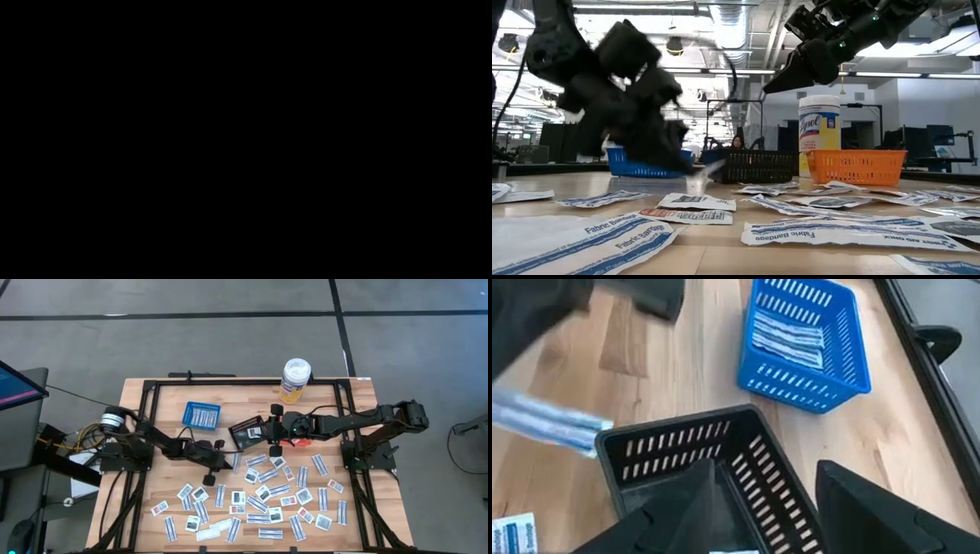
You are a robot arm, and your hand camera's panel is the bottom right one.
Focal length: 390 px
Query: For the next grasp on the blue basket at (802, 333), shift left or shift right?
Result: right
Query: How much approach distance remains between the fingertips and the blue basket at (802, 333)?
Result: 33.0 cm
